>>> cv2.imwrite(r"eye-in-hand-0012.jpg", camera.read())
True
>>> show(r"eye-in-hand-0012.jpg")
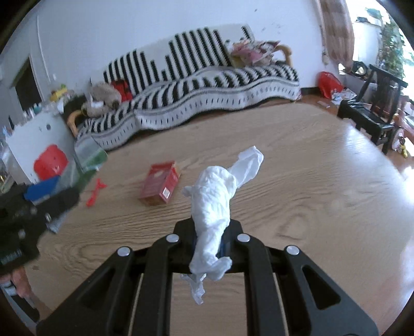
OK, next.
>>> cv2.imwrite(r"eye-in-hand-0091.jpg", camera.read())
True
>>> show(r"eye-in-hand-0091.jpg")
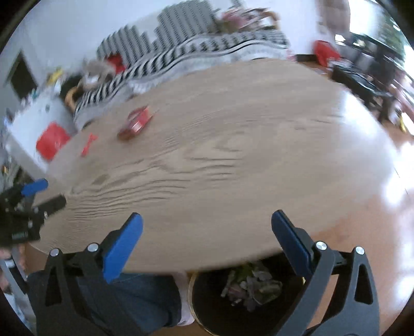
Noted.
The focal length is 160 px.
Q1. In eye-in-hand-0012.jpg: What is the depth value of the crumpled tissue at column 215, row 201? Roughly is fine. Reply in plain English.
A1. Its depth is about 9 centimetres.

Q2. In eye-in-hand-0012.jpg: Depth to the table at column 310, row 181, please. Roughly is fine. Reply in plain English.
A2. Somewhere near 22 centimetres.

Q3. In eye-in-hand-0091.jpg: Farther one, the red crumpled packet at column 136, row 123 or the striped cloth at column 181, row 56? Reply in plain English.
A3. Looks like the striped cloth.

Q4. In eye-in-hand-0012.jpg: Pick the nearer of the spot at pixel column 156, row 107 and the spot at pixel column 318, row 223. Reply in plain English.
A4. The nearer one is the spot at pixel column 318, row 223.

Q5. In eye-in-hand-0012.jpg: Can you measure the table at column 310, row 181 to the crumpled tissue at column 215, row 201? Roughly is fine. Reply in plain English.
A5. That's roughly 21 centimetres.

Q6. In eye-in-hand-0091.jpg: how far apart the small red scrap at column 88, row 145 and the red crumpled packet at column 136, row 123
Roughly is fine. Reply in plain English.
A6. Estimated: 24 centimetres.

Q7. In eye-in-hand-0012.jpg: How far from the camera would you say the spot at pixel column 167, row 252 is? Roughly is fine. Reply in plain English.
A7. Roughly 7 centimetres from the viewpoint.

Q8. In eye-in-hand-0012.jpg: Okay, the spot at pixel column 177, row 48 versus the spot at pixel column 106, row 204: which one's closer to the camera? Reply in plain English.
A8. The spot at pixel column 106, row 204, I think.

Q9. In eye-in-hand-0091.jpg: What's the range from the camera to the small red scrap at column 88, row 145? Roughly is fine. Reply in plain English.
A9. 39 centimetres.

